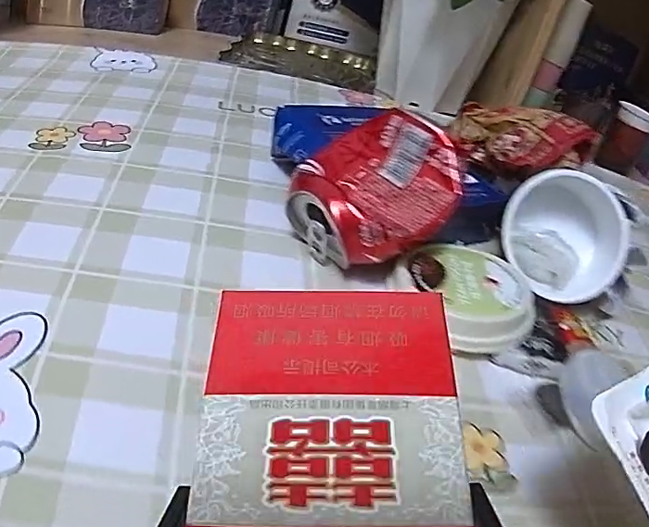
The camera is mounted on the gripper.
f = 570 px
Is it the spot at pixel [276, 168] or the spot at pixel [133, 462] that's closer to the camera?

the spot at pixel [133, 462]

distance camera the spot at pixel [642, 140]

approx. 77.6 centimeters

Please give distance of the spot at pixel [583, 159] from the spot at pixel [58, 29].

approx. 72.6 centimeters

